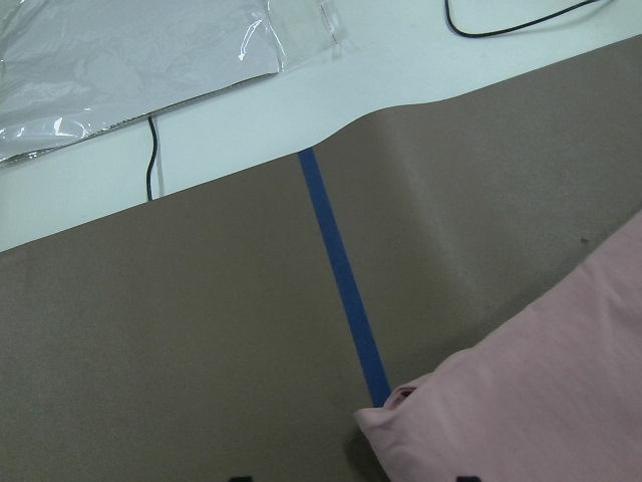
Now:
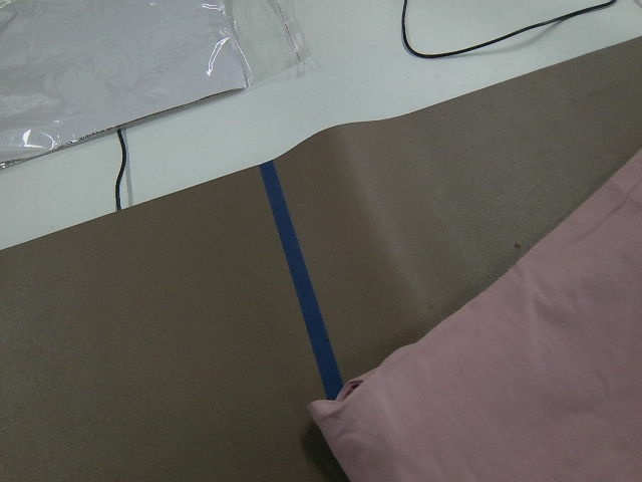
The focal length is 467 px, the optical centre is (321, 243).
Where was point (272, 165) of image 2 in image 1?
[311, 152]
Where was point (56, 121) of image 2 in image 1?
[87, 108]
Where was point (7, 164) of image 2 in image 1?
[38, 153]
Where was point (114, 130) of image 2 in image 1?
[145, 117]
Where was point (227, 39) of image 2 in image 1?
[260, 22]
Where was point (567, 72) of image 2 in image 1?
[638, 48]
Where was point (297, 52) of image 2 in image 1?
[333, 34]
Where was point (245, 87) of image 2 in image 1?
[278, 72]
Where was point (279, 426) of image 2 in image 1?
[322, 434]
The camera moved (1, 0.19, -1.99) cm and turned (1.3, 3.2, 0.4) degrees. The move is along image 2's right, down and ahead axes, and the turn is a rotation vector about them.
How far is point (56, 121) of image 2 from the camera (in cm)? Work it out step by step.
Same point in image 1: (87, 108)
Lens distortion: small
Without the rotation = (87, 108) rotated by (-1.3, -3.2, -0.4) degrees = (54, 117)
Parallax in y = 117 - 121 = -4 px, too small to triangulate
Depth by eye ≈ 51.9 cm
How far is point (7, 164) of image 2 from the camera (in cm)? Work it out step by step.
Same point in image 1: (38, 153)
Lens distortion: small
Without the rotation = (38, 153) rotated by (-1.3, -3.2, -0.4) degrees = (2, 163)
Parallax in x = 2 - 7 = -5 px, too small to triangulate
Depth by eye ≈ 50.2 cm
